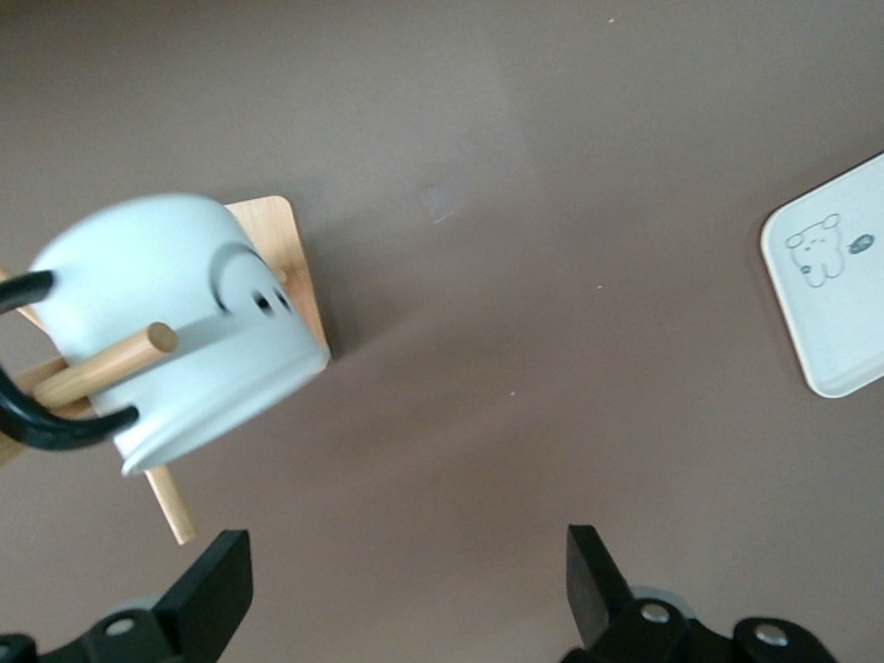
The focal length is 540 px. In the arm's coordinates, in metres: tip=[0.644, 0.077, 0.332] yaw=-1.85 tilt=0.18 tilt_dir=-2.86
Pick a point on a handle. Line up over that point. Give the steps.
Handle: pixel (25, 420)
Where the gripper would land: (398, 317)
Offset right in the image: about -0.119 m
Offset up in the image: about 0.037 m (measured in the arm's xy plane; from this camera angle, the point appears below the landing spot)
Image right, in the arm's axes = (cos(yaw), sin(yaw)) = (cos(-1.85), sin(-1.85)) = (-0.276, -0.961)
Image up, in the arm's axes = (-sin(yaw), cos(yaw)) = (0.961, -0.276)
Move = offset right * image right + offset up * image up = -0.119 * (-0.276, -0.961) + 0.037 * (0.961, -0.276) = (0.068, 0.104) m
Goal = tip + move = (0.644, 0.077) + (0.068, 0.104) = (0.712, 0.181) m
Length of the move = sqrt(0.068^2 + 0.104^2) = 0.124 m
Lined up to begin with (within 0.02 m)? 0.124 >= 0.02, so no
